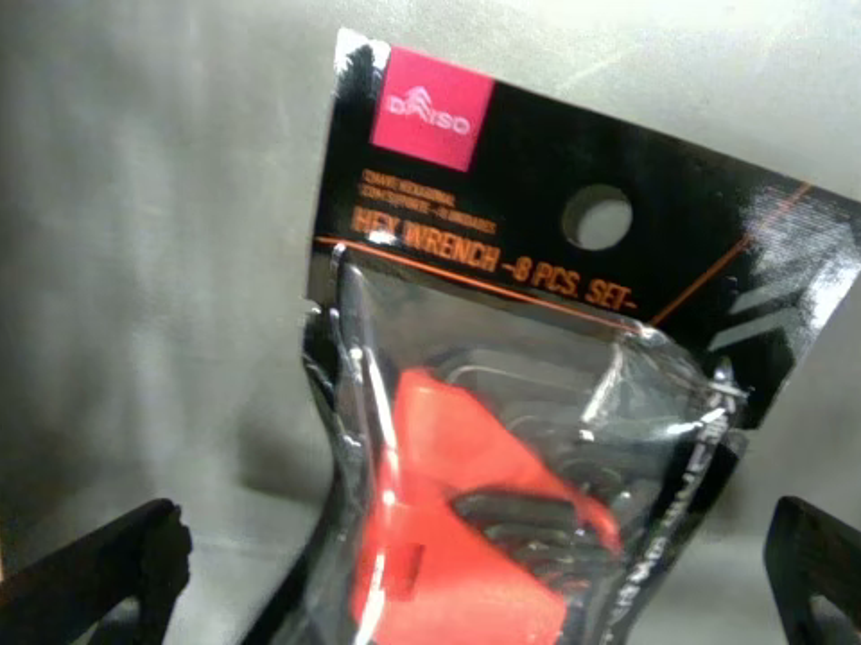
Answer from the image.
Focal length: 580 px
Find the gripper displacement, left-right and up-down in the camera view, that aligns it with the packet at x=551, y=364. Use centimetres. Reply in plain English. Answer: You point straight at the packet at x=551, y=364 after moving 1.3 cm to the right and 2.3 cm up.
In gripper-forward terms, how far away is the packet at x=551, y=364 from the tips? Use centimetres. Reply in plain English. Answer: In the gripper's forward direction, the gap from the tips to the packet at x=551, y=364 measures 1.4 cm.
